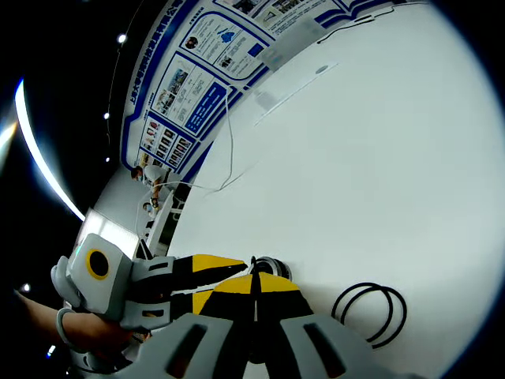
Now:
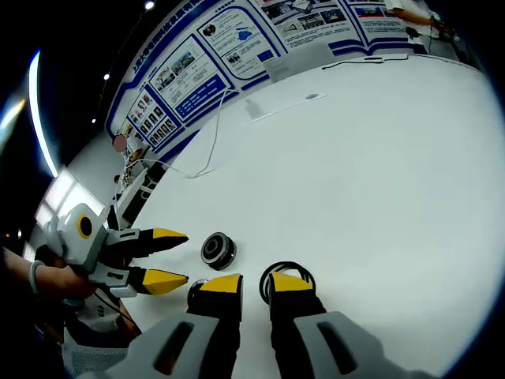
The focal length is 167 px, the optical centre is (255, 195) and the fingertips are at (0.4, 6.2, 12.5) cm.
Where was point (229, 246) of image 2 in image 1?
[281, 273]
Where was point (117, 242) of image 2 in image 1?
[146, 276]
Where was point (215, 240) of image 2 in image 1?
[263, 267]
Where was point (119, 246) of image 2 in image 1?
[150, 281]
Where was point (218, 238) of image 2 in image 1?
[265, 264]
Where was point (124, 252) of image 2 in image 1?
[158, 287]
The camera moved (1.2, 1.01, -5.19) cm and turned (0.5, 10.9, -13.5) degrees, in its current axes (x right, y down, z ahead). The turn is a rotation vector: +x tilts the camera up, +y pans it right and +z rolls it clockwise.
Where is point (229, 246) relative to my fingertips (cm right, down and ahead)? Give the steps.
Match in image 1: (281, 273)
Lens distortion: too large to triangulate
Depth ≈ 17.5 cm
Right of the camera ≈ -2.9 cm
Down from the camera ≈ 5.6 cm
Offset = (right, down, depth) − fingertips = (-2.9, 5.6, 17.5) − (0.4, 6.2, 12.5) = (-3.3, -0.6, 5.0) cm
Between the fingers? no
